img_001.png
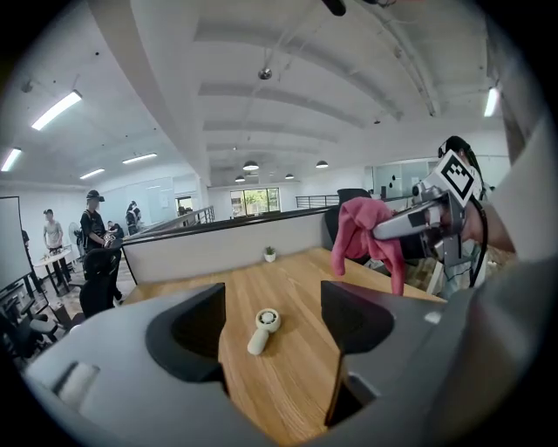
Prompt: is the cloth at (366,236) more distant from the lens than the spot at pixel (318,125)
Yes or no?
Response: no

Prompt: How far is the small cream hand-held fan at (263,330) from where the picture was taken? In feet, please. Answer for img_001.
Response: 1.0 ft

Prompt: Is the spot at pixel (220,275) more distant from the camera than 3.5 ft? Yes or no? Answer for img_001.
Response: no

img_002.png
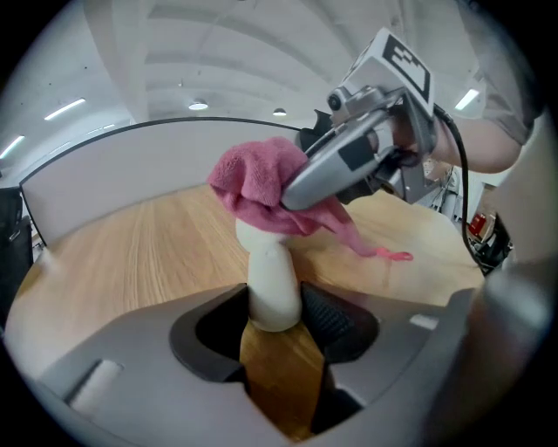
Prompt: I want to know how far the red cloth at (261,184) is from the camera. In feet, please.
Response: 0.3 ft

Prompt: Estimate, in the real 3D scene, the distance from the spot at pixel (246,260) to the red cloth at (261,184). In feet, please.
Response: 0.3 ft

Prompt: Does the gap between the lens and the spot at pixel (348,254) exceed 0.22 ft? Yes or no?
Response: yes

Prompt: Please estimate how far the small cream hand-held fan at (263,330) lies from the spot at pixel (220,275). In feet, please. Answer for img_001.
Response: 1.4 ft

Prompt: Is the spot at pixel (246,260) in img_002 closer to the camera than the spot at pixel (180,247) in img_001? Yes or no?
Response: yes

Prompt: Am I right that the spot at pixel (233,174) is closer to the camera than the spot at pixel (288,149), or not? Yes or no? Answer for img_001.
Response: no

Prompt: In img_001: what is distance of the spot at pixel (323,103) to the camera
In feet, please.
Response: 9.9 ft

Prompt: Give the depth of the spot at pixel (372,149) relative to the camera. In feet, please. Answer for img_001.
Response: 13.6 ft

